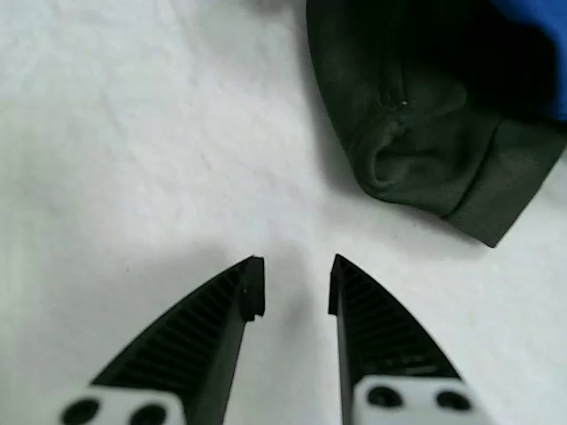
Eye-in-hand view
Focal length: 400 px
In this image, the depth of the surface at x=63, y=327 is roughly 15.8 cm.
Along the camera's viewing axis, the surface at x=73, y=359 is 15.6 cm out.
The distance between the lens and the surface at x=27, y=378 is 15.3 cm.
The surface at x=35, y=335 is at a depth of 15.7 cm.
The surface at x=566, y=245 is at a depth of 16.0 cm.
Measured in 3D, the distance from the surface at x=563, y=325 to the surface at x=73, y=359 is 19.1 cm.
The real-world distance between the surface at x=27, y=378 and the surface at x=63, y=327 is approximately 2.2 cm.
